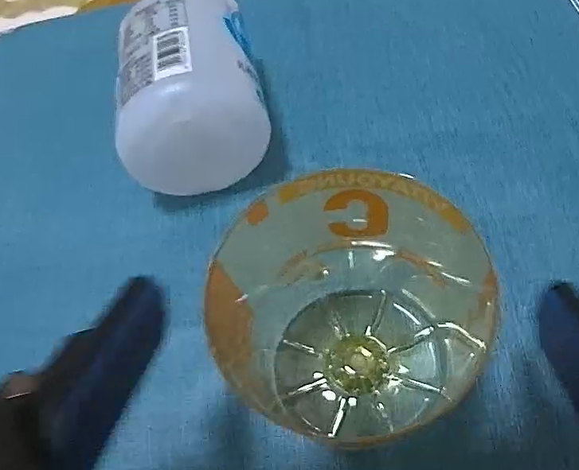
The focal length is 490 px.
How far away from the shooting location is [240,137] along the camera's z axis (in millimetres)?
182

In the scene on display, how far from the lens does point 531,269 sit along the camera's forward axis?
0.573ft

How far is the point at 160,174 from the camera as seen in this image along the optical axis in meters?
0.187

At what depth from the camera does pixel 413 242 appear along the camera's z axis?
11.8 cm

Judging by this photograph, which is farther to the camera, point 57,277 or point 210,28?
point 57,277

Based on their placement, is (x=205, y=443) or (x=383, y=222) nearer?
(x=383, y=222)

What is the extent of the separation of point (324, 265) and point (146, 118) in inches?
3.33

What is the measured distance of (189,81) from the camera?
16.1cm

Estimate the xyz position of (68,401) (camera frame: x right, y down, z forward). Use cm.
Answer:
(-3.8, 3.0, 7.5)

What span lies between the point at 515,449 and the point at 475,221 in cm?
9.2

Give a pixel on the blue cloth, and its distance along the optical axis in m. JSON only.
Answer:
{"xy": [437, 75], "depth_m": 0.225}

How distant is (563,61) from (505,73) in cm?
3.8

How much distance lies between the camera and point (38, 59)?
0.273m

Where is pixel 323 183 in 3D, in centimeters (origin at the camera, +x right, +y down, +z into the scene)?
(0.8, -1.2, 11.4)

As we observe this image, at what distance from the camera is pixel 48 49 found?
0.276 metres

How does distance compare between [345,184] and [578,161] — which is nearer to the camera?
[345,184]

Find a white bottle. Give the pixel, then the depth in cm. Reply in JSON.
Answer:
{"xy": [190, 91], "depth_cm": 16.2}

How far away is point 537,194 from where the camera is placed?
7.43 inches

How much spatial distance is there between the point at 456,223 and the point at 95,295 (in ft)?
0.496
